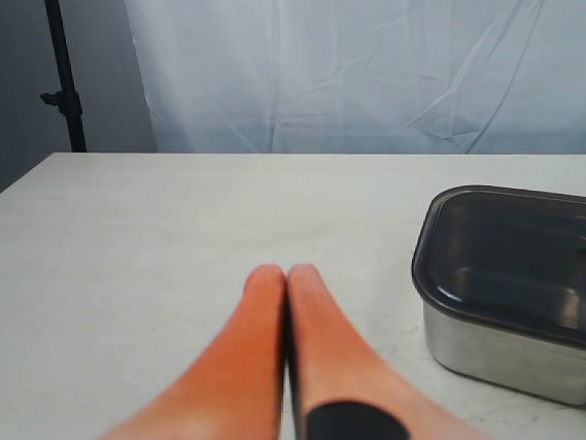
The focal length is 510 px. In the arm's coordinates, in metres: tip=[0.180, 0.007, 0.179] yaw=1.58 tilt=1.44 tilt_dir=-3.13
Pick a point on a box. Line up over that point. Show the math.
Box: pixel (508, 342)
Going straight down, the gripper lands: below the picture
Gap right in the picture ≈ 0.139 m
Gap up in the picture ≈ 0.143 m
Picture right, in the arm's axes = (cos(yaw), sin(yaw)) = (cos(1.58), sin(1.58)) = (-0.009, 1.000)
Picture up, in the arm's axes = (-sin(yaw), cos(yaw)) = (-1.000, -0.009)
Move = gap right × picture right + gap up × picture up = 0.139 × (-0.009, 1.000) + 0.143 × (-1.000, -0.009) = (-0.144, 0.138) m
Goal = tip + move = (0.180, 0.007) + (-0.144, 0.138) = (0.036, 0.145) m
Length of the move = √((-0.144)² + 0.138²) = 0.199 m
Lined up already (within 0.02 m)? 0.199 ≥ 0.02, so no
